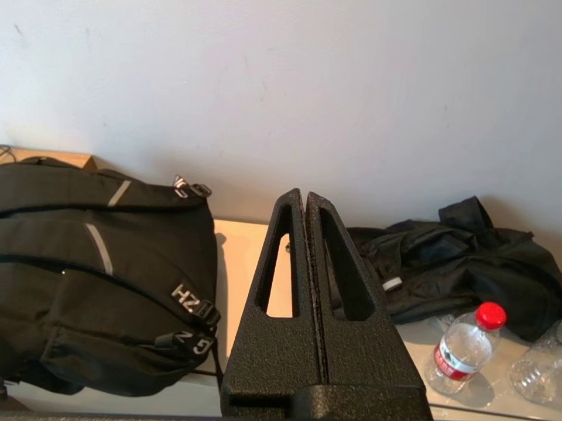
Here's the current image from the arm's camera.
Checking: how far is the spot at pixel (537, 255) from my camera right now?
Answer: around 635 millimeters
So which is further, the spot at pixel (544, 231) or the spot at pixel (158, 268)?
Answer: the spot at pixel (544, 231)
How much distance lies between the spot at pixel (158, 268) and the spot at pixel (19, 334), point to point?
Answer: around 172 millimeters
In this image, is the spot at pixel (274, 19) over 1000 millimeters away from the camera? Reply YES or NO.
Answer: NO
